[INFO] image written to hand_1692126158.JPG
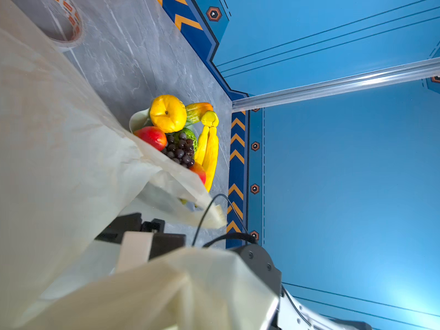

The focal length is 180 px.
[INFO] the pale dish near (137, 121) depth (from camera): 36 cm
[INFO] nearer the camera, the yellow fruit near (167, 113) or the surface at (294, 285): the yellow fruit near (167, 113)
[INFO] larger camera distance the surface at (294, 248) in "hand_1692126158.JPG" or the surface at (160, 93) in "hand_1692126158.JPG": the surface at (294, 248) in "hand_1692126158.JPG"
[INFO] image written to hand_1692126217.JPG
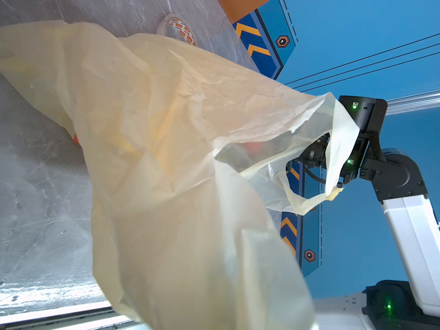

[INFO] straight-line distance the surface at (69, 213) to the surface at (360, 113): 45 cm
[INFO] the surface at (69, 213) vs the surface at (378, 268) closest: the surface at (69, 213)
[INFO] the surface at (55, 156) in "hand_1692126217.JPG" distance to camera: 25 cm
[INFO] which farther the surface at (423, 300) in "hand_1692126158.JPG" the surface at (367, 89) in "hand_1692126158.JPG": the surface at (367, 89) in "hand_1692126158.JPG"
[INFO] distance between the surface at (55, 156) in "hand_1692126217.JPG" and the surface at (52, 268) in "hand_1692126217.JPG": 13 cm
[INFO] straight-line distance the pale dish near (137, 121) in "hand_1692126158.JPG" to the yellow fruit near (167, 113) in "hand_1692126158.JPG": 6 cm
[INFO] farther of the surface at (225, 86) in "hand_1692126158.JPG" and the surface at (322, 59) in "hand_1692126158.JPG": the surface at (225, 86) in "hand_1692126158.JPG"
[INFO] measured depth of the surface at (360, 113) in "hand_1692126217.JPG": 29 cm
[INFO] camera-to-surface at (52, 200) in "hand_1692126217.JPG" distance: 24 cm
